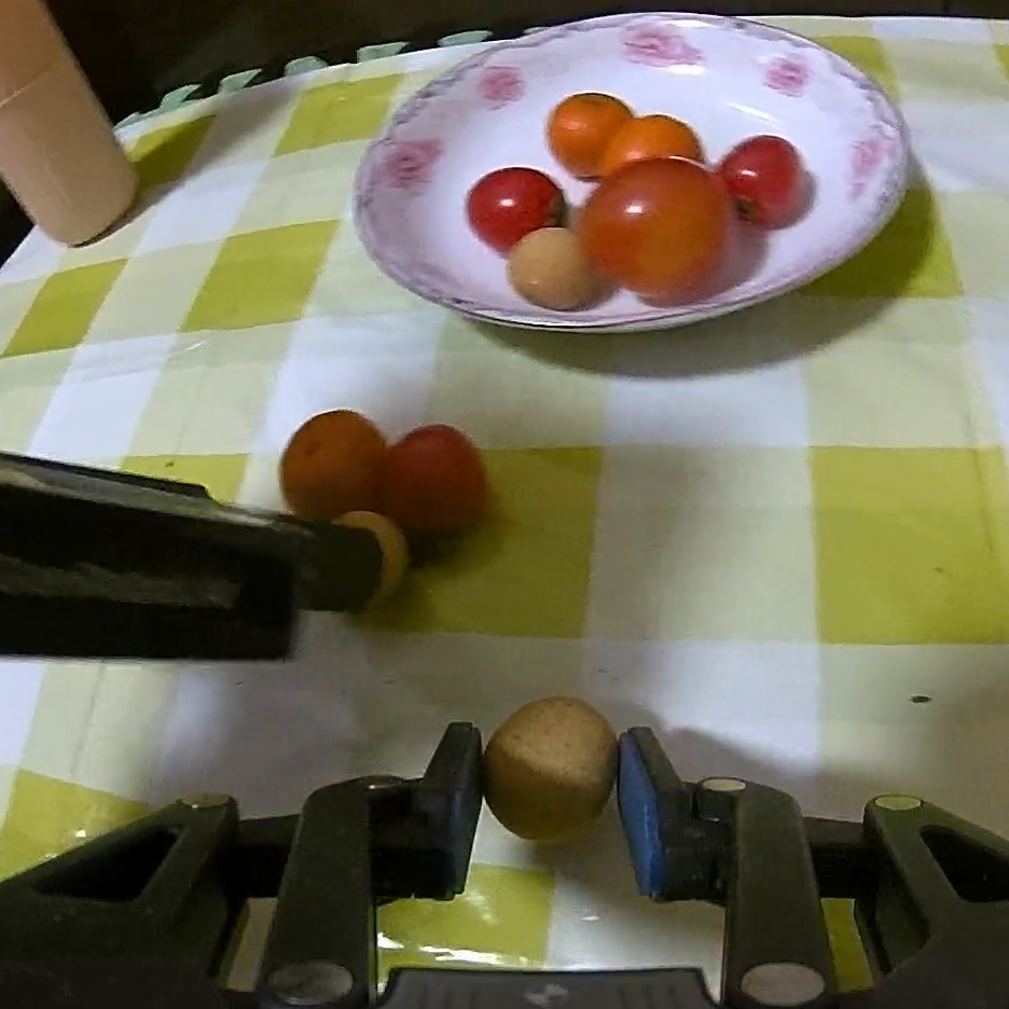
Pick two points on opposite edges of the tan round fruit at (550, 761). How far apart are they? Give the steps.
Physical size ~ 2.5 cm
Edge pixels: (550, 697), (550, 841)
Size in the image = 841 - 697 = 144 px
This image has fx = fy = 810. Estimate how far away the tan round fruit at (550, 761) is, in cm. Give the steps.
Depth = focal length * physical size / size in the image = 810 * 2.5 / 144 = 14.1 cm
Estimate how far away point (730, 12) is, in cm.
30.8
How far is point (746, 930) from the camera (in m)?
0.07
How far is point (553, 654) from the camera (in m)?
0.19
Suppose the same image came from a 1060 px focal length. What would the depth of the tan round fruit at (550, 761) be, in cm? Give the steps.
Depth = focal length * physical size / size in the image = 1060 * 2.5 / 144 = 18.4 cm
